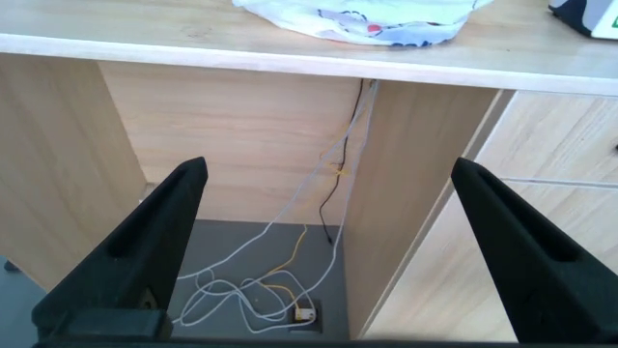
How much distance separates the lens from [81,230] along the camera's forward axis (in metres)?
0.80

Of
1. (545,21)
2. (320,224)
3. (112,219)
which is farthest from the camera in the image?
(320,224)

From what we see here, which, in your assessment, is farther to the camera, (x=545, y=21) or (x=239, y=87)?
(x=239, y=87)

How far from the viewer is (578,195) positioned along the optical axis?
0.50 m

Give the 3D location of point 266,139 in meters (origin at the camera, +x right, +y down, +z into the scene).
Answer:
(-0.124, -0.136, 0.972)

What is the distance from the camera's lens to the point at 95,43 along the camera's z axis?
0.966ft

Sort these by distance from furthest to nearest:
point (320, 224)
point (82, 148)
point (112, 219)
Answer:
point (320, 224) > point (112, 219) > point (82, 148)

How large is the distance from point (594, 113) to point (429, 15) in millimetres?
228

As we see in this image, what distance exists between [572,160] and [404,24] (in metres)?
0.31

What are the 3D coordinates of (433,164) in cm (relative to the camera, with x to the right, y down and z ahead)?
(19.4, -3.0, 49.4)

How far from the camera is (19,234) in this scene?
0.63 meters

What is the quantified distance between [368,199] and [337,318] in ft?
1.50

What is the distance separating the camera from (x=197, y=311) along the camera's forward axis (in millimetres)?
1052

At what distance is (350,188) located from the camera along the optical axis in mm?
1102

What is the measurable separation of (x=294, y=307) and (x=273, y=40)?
94.2cm

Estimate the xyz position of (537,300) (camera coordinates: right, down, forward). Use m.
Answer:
(0.060, 0.030, 0.083)

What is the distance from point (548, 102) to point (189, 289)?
3.585 ft

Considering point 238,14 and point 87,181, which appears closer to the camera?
point 238,14

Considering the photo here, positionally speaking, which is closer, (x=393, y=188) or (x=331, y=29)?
(x=331, y=29)

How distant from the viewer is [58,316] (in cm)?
6.6

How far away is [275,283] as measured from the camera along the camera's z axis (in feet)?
3.67

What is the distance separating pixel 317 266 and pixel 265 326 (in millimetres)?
266

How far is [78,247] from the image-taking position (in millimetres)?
792
